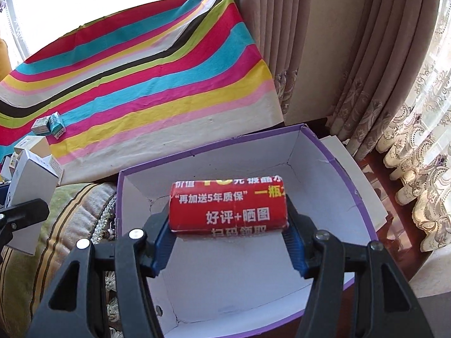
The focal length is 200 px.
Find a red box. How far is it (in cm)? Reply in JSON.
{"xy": [247, 206], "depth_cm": 8.5}
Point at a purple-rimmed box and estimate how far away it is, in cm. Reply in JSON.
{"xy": [218, 290], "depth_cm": 23.9}
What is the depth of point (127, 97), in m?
0.36
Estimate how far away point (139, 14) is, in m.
0.53
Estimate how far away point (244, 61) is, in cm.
35.9
